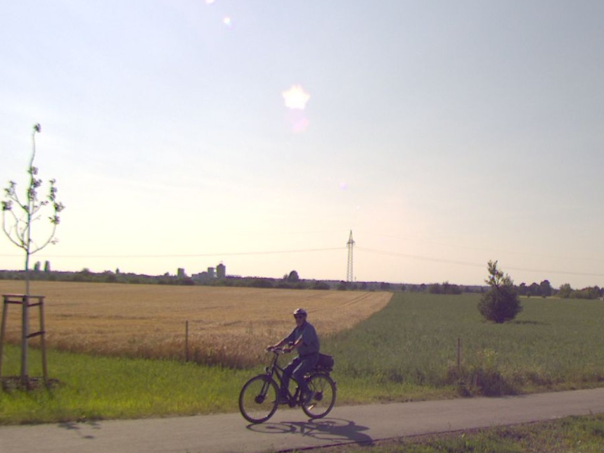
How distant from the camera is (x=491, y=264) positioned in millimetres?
74332

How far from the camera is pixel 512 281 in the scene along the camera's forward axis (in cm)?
7389

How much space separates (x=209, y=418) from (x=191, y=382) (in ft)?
17.1

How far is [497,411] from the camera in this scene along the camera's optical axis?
12411 millimetres

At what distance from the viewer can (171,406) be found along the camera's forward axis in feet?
38.9

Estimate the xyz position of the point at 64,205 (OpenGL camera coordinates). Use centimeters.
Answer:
(-470, 35, -1525)

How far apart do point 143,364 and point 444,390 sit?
7713 mm

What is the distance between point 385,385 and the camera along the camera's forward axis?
1569cm

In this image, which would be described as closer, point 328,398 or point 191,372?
point 328,398

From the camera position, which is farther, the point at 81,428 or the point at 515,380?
the point at 515,380

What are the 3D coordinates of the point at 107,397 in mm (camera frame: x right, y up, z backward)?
(-3385, -2936, -12897)

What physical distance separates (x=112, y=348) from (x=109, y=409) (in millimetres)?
10911

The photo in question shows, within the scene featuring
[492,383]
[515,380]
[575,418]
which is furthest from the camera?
[515,380]

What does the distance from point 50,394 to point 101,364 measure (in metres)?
5.08

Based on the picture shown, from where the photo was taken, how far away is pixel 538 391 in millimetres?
16523

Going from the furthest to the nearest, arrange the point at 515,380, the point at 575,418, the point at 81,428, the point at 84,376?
the point at 515,380 → the point at 84,376 → the point at 575,418 → the point at 81,428

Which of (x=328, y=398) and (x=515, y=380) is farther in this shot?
(x=515, y=380)

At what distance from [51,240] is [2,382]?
113 inches

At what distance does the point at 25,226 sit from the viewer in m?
14.9

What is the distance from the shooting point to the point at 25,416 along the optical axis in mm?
10503

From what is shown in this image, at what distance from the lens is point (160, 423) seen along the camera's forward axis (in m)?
10.4

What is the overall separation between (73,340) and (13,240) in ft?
29.0

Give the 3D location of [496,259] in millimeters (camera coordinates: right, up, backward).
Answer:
(21152, -3336, -73665)
